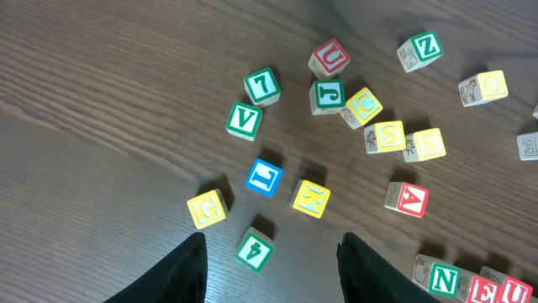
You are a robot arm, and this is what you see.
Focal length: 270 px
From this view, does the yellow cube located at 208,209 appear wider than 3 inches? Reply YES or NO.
NO
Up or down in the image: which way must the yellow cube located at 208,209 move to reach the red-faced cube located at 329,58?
up
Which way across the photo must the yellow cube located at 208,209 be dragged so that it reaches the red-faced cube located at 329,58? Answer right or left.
right
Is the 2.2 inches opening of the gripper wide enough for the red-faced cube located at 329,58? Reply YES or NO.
YES
